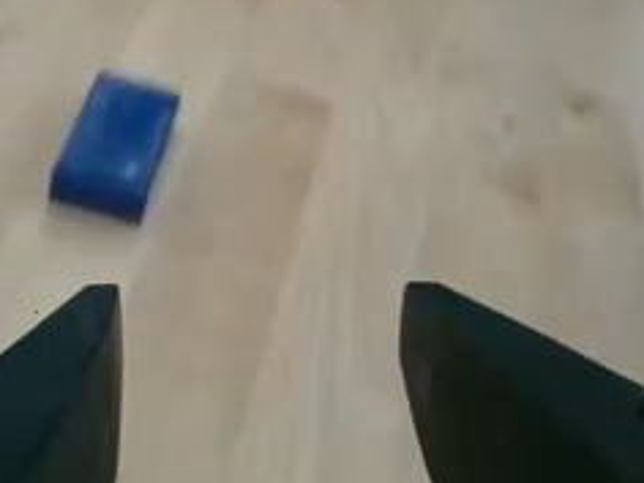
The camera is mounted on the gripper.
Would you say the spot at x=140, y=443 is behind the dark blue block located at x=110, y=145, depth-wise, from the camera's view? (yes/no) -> no
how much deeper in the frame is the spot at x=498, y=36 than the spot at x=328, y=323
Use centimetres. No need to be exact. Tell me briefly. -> The spot at x=498, y=36 is 17 centimeters farther back.
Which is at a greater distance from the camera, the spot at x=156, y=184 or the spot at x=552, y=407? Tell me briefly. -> The spot at x=156, y=184 sits farther back.
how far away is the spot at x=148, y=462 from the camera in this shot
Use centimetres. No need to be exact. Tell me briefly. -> 25 centimeters or so.
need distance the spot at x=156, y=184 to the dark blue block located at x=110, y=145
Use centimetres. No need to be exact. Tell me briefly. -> About 3 centimeters apart.
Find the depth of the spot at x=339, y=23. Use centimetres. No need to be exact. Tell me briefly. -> It's roughly 44 centimeters from the lens.
